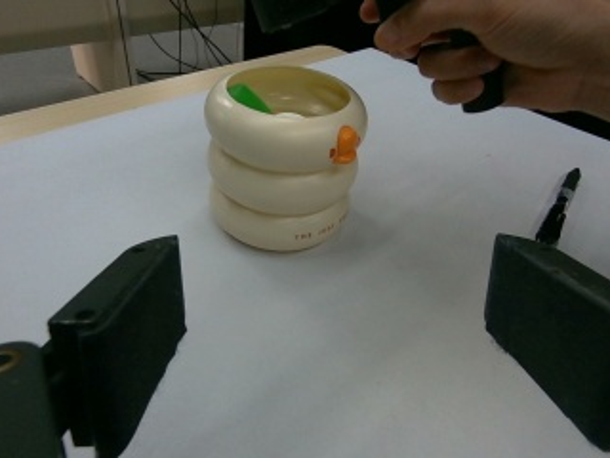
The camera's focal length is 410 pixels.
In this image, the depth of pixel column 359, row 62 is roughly 23.7in.
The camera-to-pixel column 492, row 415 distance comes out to 8.4in.
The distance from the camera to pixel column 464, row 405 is 8.5in.
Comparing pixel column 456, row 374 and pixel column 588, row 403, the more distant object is pixel column 456, row 374.
